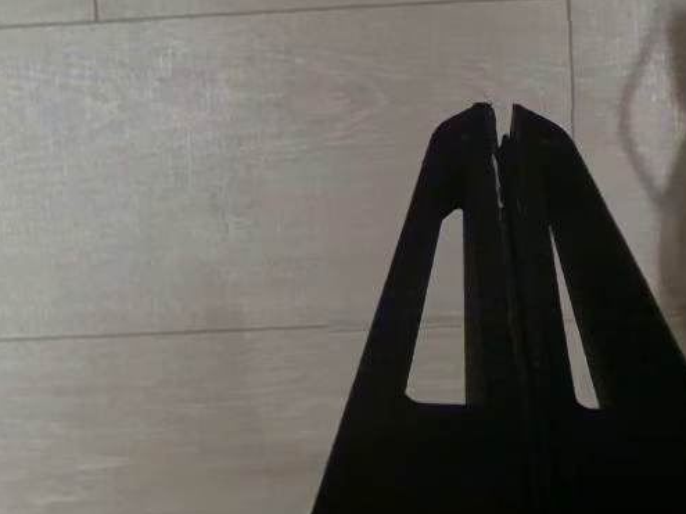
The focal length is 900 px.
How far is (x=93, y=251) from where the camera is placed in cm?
58.9

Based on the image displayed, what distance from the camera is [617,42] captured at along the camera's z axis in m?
0.527

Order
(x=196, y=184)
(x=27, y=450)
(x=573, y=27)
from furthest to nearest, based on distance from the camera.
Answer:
(x=27, y=450) → (x=196, y=184) → (x=573, y=27)

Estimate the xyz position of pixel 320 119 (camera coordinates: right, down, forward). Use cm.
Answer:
(-1.2, -8.5, 55.6)

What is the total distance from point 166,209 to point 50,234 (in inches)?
3.03

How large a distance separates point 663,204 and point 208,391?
311mm

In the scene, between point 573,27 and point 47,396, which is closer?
point 573,27

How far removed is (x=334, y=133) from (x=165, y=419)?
0.708ft

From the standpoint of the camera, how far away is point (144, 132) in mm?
569

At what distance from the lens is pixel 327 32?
1.786 feet

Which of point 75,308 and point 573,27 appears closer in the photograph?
point 573,27

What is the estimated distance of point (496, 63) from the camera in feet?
1.763

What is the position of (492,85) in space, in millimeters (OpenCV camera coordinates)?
(93, -106, 541)

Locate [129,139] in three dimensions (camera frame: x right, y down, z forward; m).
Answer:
(-0.131, -0.074, 0.571)

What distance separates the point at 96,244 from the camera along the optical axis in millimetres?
588

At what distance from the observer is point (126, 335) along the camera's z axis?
0.598 metres

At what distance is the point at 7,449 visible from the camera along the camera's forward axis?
623 millimetres

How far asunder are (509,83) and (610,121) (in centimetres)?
6.6

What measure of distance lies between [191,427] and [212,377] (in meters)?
0.037

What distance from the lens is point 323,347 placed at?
58.5 centimetres

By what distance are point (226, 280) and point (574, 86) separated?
248mm

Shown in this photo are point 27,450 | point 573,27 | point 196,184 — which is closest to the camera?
point 573,27

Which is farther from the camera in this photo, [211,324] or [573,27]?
[211,324]
